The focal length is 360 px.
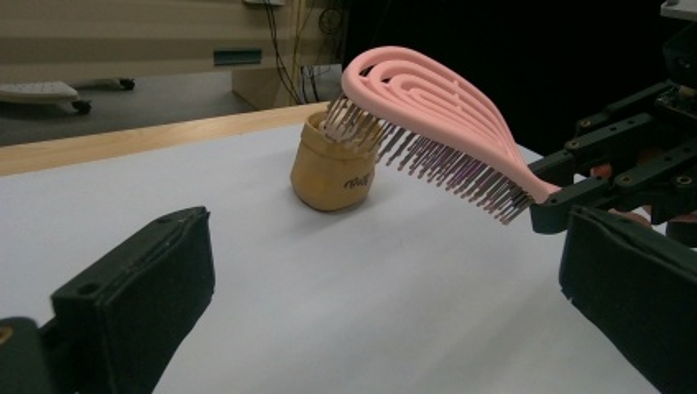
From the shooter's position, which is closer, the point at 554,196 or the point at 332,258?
the point at 554,196

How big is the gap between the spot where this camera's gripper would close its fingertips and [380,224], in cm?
23.9

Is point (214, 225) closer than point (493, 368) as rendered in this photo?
No

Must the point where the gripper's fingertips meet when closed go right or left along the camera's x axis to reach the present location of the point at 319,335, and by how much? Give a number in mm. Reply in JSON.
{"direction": "left", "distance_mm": 30}

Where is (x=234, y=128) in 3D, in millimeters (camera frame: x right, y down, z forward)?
(-160, -96, 497)

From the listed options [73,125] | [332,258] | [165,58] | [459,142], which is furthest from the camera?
[73,125]

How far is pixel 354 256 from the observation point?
0.308 meters

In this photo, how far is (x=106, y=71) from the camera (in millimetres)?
1212

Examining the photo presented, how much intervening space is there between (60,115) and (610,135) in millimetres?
1994

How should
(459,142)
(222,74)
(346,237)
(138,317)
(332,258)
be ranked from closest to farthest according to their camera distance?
(138,317) < (459,142) < (332,258) < (346,237) < (222,74)

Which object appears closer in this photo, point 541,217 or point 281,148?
point 541,217

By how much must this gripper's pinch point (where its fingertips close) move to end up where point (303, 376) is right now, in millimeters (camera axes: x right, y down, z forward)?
(-38, 102, 103)

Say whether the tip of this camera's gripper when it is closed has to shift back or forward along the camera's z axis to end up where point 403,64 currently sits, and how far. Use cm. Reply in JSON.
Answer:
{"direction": "forward", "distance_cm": 5.7}

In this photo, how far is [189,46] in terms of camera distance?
52.70 inches

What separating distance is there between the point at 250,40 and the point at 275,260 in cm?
141.7

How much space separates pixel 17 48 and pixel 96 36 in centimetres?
20.2

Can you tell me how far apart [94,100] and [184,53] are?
28.31 inches

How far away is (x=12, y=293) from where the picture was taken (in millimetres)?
226

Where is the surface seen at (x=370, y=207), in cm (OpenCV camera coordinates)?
(2.2, 1.1, 37.1)

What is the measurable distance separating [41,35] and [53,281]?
1215 millimetres

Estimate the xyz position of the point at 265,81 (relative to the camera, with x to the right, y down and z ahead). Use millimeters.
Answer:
(-427, -593, 1816)

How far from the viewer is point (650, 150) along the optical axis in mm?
214

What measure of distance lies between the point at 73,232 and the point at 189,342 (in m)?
0.142

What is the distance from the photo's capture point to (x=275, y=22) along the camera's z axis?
1.482 metres

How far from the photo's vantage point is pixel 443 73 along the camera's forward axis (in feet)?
0.608

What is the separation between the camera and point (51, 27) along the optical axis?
3.474ft

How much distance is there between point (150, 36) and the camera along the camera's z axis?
123.7 centimetres
